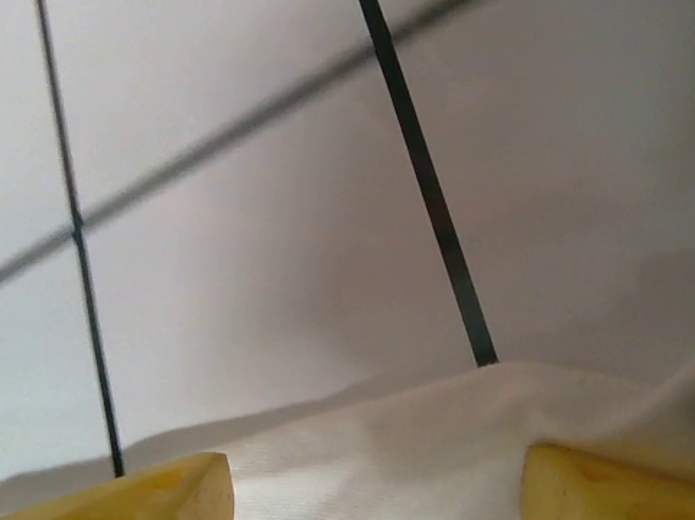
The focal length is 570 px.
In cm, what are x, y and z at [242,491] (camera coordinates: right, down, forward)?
(-2.3, 5.0, 12.4)

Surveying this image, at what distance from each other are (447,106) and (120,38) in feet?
0.326

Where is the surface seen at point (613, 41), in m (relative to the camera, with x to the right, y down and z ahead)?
(0.044, -0.036, 0.093)

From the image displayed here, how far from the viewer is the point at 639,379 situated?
0.087 m

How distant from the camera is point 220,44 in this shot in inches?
5.43

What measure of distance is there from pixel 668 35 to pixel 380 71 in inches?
2.02

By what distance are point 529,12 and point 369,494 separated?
0.094 m

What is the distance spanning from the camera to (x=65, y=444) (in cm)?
15.5

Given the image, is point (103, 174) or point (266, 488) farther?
point (103, 174)

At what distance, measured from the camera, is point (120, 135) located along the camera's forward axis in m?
0.153

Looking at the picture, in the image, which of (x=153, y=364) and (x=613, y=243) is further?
(x=153, y=364)

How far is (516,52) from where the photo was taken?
0.332 ft

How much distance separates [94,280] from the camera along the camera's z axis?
0.154 m

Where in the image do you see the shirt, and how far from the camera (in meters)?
(379, 494), 0.107 meters

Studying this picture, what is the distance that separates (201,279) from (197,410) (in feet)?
0.100

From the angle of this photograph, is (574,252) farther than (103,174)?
No

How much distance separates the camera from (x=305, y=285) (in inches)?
4.71

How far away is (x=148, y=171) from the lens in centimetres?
14.7
